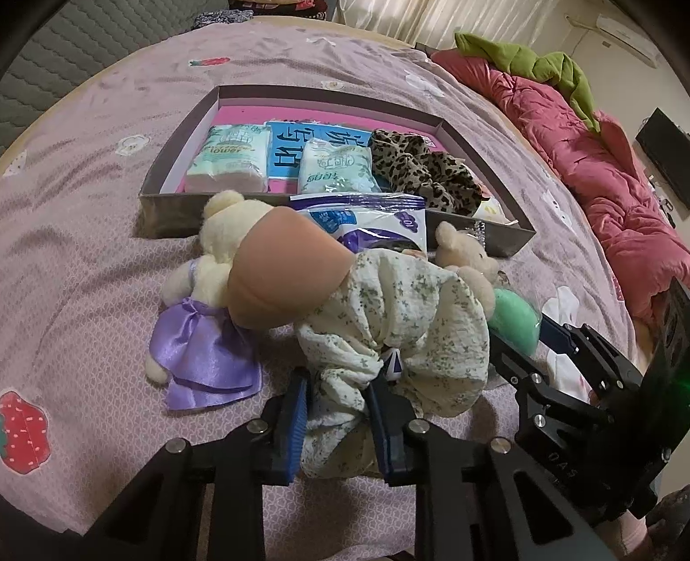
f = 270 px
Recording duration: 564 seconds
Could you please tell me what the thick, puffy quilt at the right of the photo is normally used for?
It is normally used to keep someone warm in bed.

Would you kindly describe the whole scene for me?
Black gripper jaws hold a bunched fabric item with a small leafy print above a pale patterned sheet. Around it are soft toys, a round green object and a shallow box containing small packets and a leopard-print fabric item. A pink-red quilt with a green cloth on top lies at the right.

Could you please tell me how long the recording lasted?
The recording lasted 564 seconds.

Please report the distance between the lens and the leopard-print scrunchie at column 422, row 171. A rough figure will do.
Close to 19 centimetres.

Estimate how far from the lens the purple dress at column 205, row 353 is. A rough figure will do.
That's 10 centimetres.

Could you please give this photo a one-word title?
Bedside

